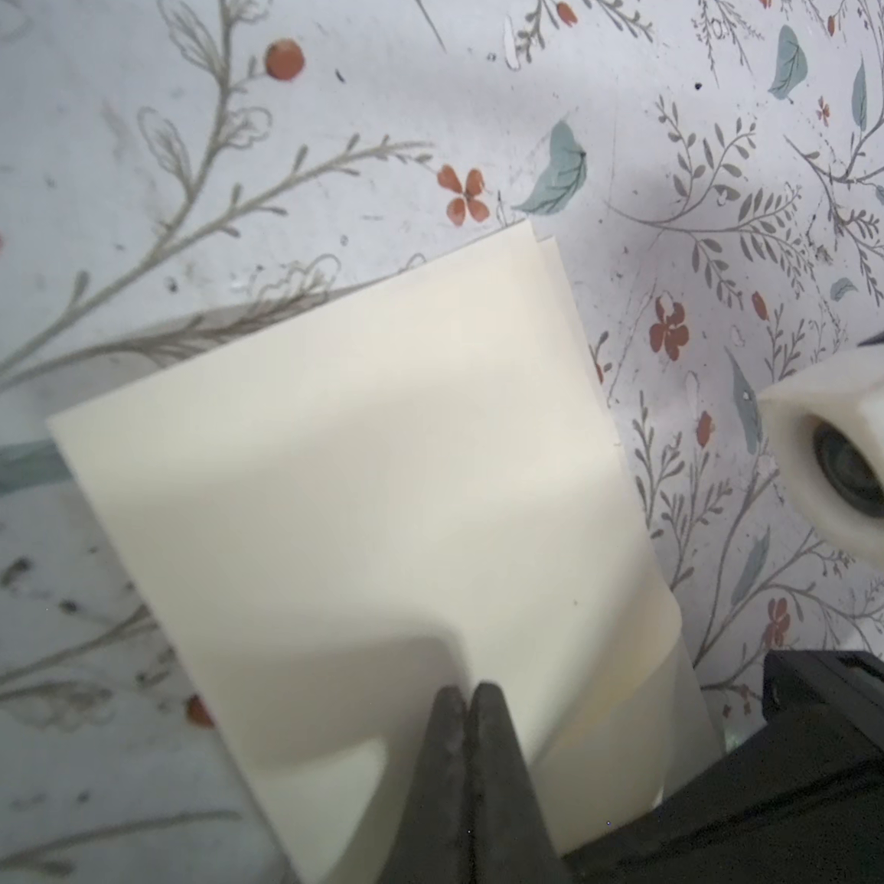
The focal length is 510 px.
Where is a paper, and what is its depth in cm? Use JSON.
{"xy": [366, 506], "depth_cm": 9.0}
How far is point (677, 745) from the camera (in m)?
0.13
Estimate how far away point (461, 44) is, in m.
0.11
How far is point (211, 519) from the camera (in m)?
0.08
